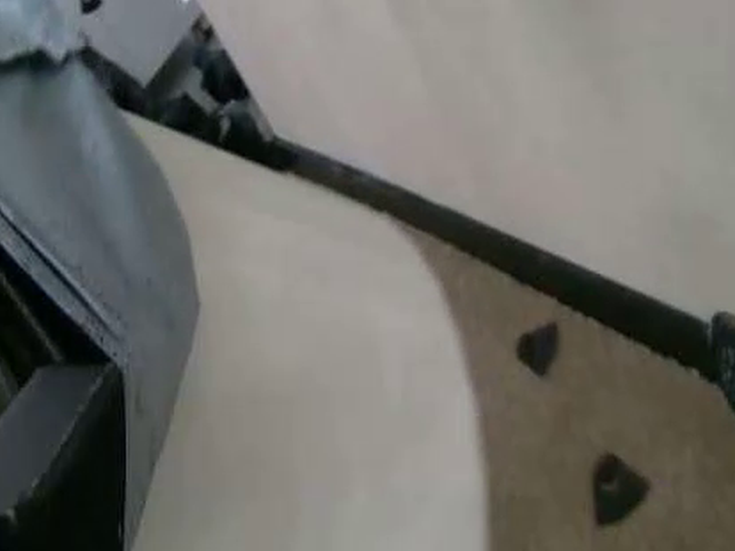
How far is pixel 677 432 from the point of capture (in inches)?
19.02

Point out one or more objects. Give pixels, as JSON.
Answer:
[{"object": "trash bin", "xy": [86, 169]}]

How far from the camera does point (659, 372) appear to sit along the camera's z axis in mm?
511

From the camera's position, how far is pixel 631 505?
47.9cm

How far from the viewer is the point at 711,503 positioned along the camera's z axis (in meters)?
0.450

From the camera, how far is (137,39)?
1483 millimetres

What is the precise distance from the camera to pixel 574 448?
52.5 centimetres

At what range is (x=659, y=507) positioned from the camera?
1.534ft
